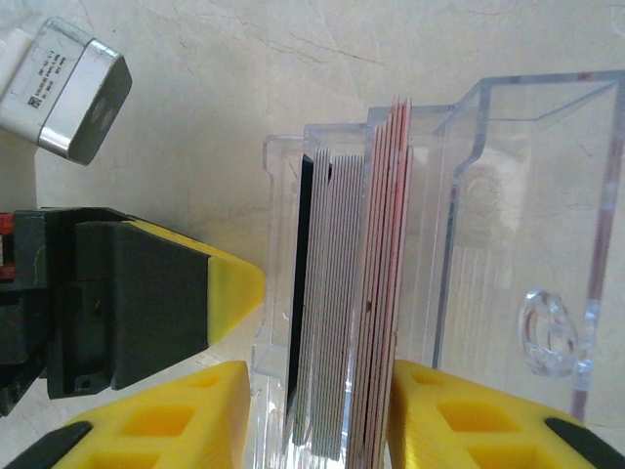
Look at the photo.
Please report how much more distance separates the camera from the spot at (96, 253) than from the spot at (344, 358). Use mm.
approx. 39 mm
Give the depth of the spot at (91, 434) relative to the camera. Use mm.
approx. 60 mm
In this photo, does the spot at (488, 139) lie less than 300 mm from the point the shot was taken from? Return a boolean.
true
I'd like the distance from the camera to the spot at (373, 406). Use mm.
approx. 81 mm
Give me the range from the camera to the spot at (60, 178). Use mm.
approx. 230 mm
Range to the spot at (481, 397) (mm)?
approx. 70 mm
The spot at (60, 178) is how far from the spot at (96, 253) (mm)?
approx. 130 mm
